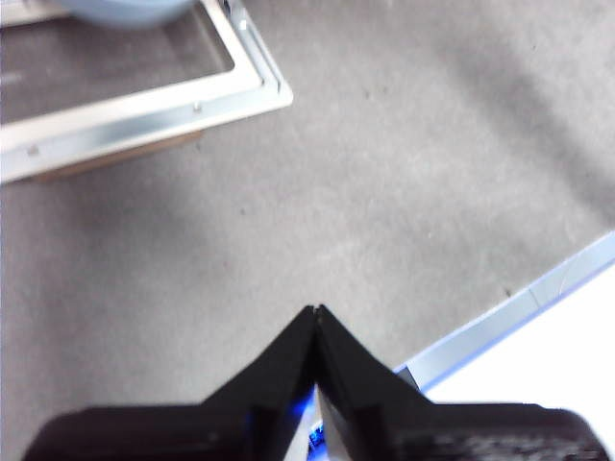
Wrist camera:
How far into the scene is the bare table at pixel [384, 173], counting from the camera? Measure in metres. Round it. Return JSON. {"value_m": 0.45}
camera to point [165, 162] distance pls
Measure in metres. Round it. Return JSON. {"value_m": 0.38}
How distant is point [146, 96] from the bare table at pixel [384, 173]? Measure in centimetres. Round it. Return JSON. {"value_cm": 23}
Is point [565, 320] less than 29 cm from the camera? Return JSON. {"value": false}
